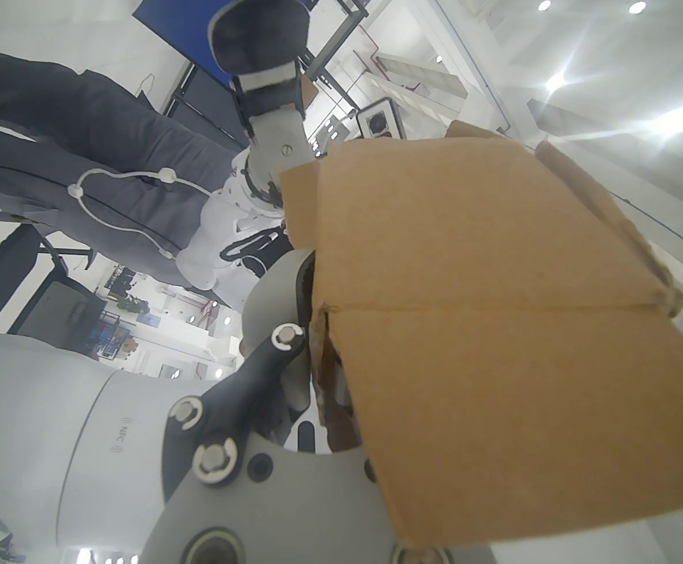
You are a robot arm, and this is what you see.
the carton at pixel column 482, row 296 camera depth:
7.6 cm.
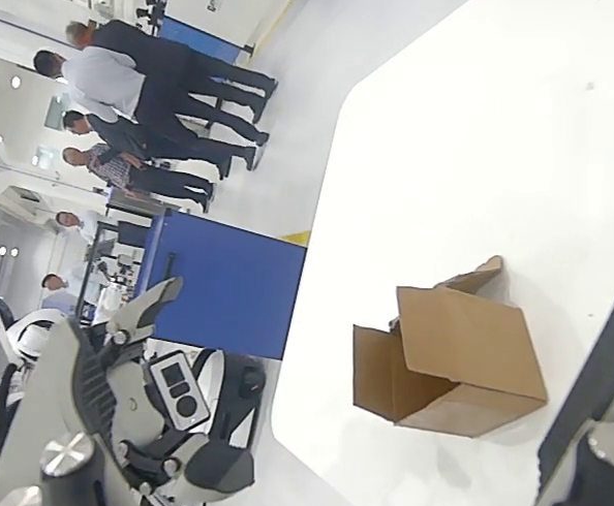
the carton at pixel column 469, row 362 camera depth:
33.2 cm.
